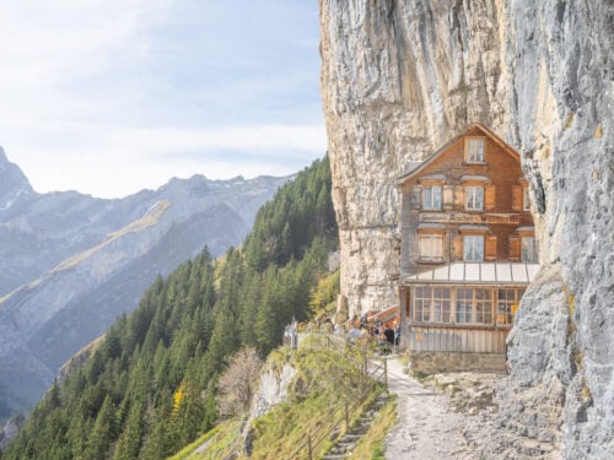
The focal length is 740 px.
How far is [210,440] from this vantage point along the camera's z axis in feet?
189

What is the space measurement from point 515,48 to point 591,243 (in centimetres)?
2090

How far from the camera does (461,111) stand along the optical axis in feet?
175

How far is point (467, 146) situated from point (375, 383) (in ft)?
61.8

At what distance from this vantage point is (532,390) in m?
22.8

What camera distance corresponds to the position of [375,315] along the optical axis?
182 feet

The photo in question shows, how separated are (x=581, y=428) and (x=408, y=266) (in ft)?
91.2

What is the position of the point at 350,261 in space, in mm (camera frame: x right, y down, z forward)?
(4044, 2962, 68745)

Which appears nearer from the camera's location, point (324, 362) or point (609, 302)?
point (609, 302)

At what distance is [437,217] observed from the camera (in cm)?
4439

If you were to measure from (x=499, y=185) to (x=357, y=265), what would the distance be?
81.9 feet

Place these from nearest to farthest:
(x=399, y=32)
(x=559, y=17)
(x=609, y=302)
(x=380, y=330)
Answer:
(x=609, y=302), (x=559, y=17), (x=380, y=330), (x=399, y=32)

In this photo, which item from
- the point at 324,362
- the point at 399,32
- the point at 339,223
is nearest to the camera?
the point at 324,362

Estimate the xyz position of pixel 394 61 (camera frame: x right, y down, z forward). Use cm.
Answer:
(682, -1306, 5776)

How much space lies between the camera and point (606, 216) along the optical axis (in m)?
17.0

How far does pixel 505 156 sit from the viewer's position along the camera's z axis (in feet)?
145

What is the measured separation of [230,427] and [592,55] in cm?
4219

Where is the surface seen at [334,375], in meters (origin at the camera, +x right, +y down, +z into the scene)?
(1.16, 6.15, 31.17)

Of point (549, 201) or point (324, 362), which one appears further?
point (324, 362)

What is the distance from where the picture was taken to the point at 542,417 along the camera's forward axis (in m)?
21.7

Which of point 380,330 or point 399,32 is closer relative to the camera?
point 380,330

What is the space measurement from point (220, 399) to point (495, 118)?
32195mm

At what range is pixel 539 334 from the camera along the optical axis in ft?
77.1
